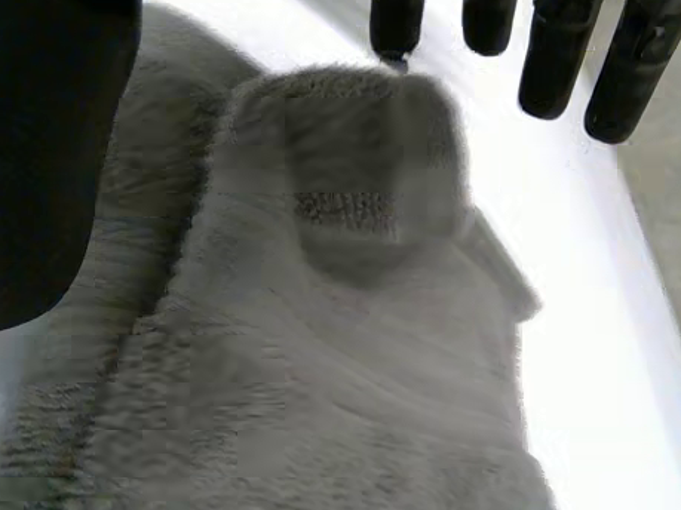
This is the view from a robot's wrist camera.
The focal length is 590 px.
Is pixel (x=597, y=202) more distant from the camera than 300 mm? yes
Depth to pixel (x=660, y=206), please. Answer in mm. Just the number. 662
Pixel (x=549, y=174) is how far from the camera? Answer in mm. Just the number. 507
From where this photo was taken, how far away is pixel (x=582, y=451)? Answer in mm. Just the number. 353
